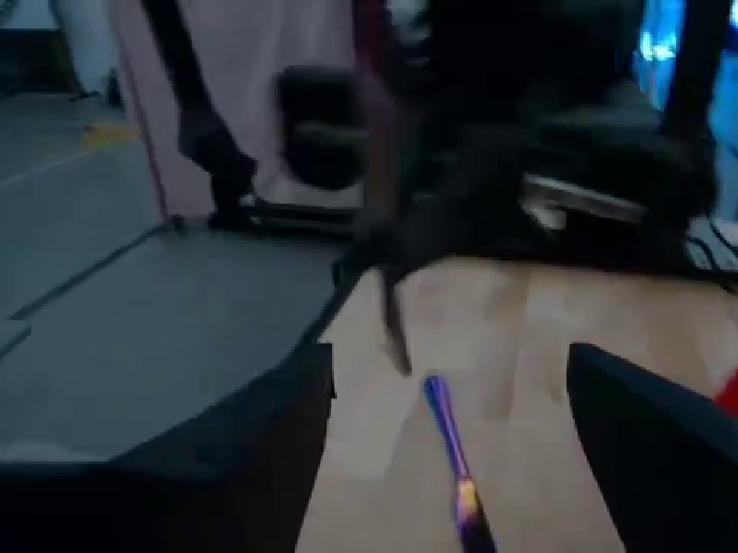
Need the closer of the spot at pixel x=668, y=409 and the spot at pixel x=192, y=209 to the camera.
The spot at pixel x=668, y=409.
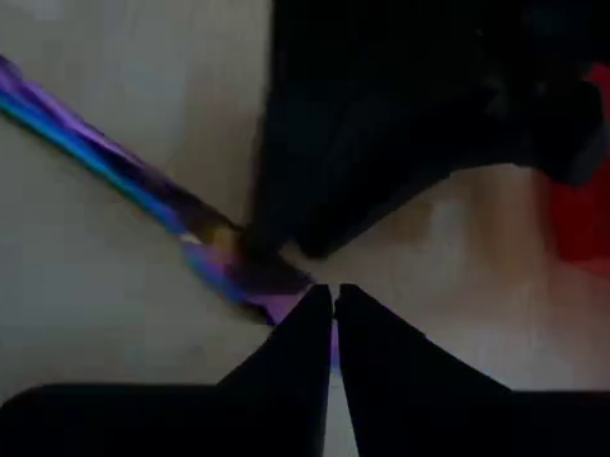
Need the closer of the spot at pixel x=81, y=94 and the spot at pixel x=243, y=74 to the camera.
The spot at pixel x=81, y=94.
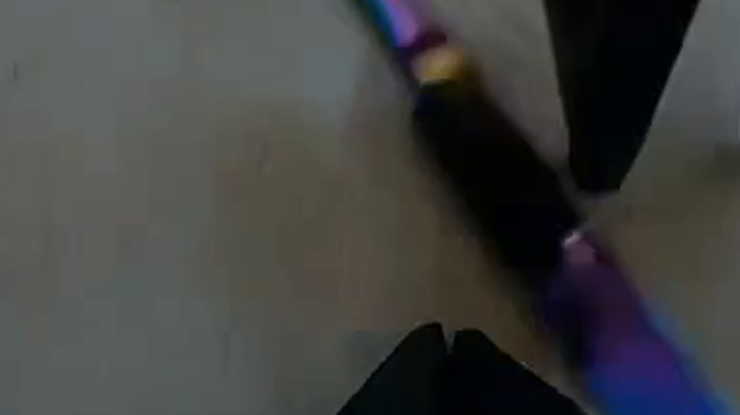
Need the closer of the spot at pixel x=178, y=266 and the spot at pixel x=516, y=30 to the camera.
The spot at pixel x=178, y=266.
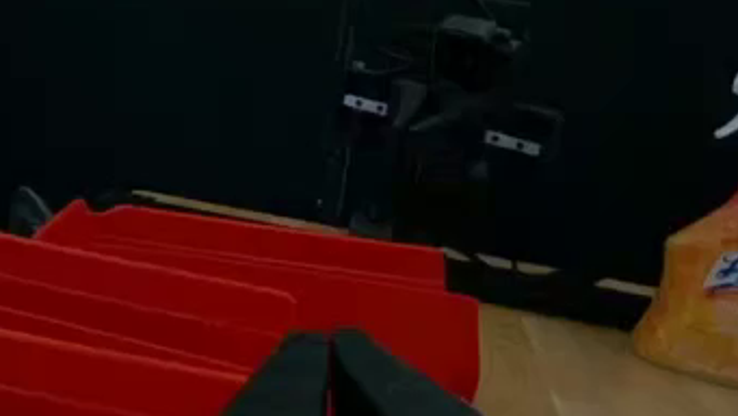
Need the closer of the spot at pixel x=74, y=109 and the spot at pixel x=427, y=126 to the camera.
The spot at pixel x=427, y=126.
